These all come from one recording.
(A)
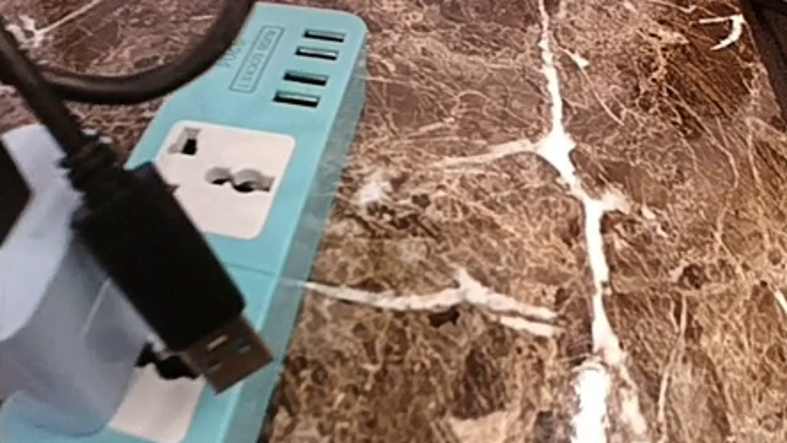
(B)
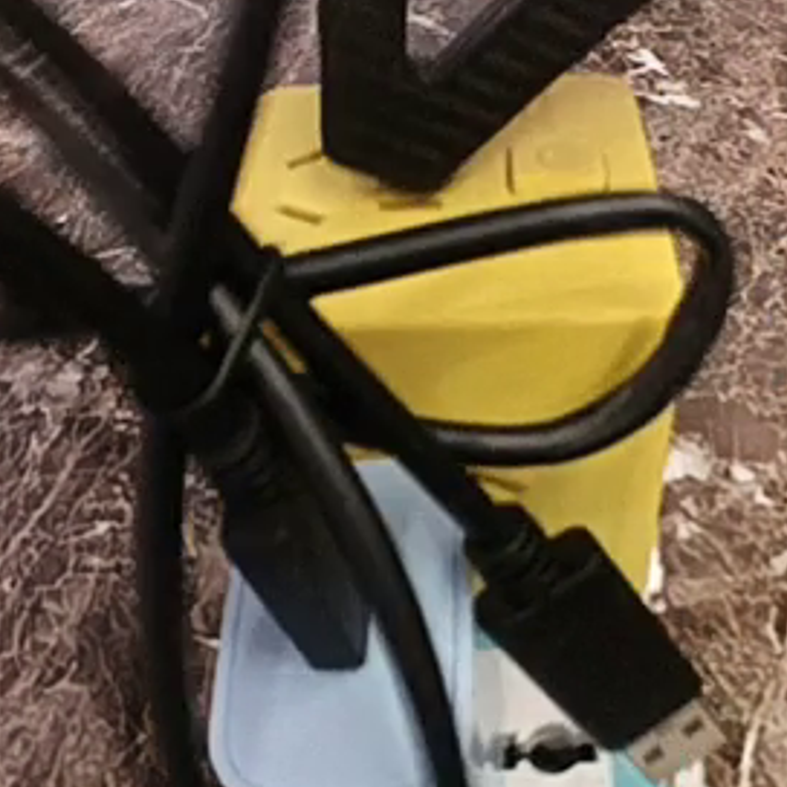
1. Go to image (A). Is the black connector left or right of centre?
left
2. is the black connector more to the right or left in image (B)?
right
